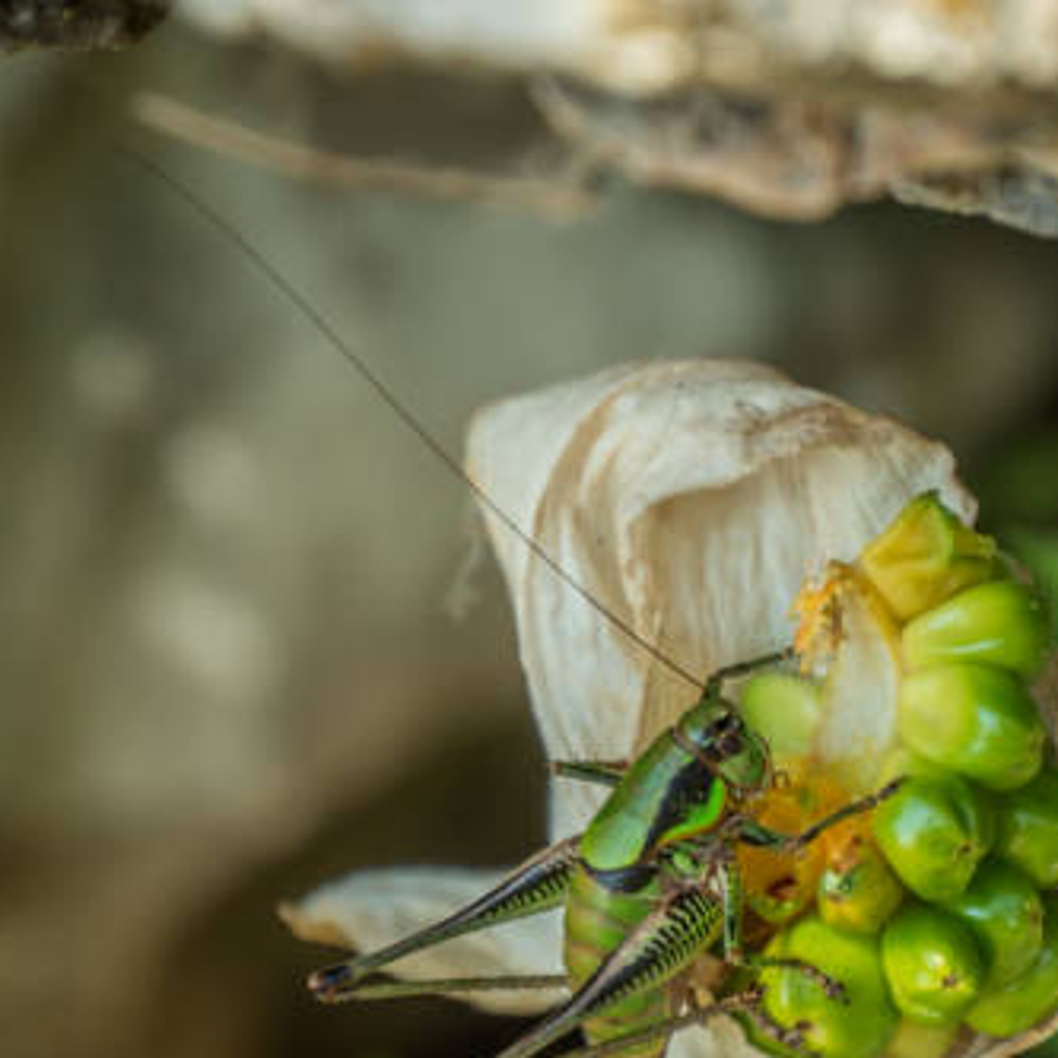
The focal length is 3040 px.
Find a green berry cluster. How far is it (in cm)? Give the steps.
Pixel: (938, 827)
Edges: (900, 1056), (976, 535)
Size in the image = sqrt((976 - 900)**2 + (1056 - 535)**2) = 527 px
Actual size ~ 2.5 cm
Distance = focal length * actual size / size in the image = 3040 * 2.5 / 527 = 14.4 cm
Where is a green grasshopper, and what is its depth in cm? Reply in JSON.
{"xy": [608, 868], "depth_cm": 16.6}
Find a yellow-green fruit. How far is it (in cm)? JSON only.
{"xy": [1034, 983], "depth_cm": 14.6}
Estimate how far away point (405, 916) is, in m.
0.17
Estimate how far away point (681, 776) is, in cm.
16.3
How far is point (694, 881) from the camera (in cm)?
15.7
